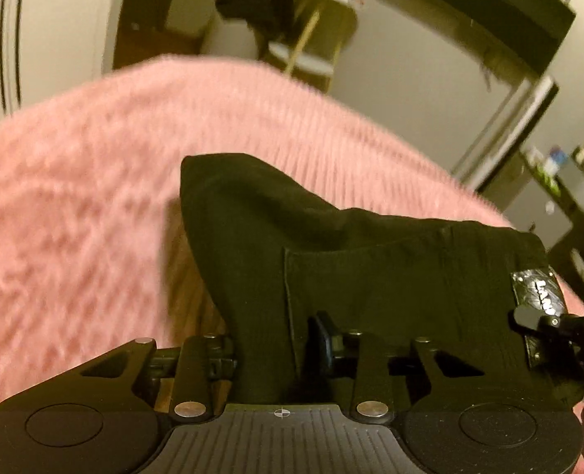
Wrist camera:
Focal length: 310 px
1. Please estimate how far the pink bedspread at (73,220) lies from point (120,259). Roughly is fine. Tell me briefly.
About 56 millimetres, straight-line.
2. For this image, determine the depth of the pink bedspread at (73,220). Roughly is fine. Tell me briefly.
The depth is 200 millimetres.
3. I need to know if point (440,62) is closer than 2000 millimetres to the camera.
Yep
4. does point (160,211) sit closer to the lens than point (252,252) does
Nope
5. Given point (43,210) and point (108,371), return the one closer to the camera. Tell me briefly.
Going with point (108,371).
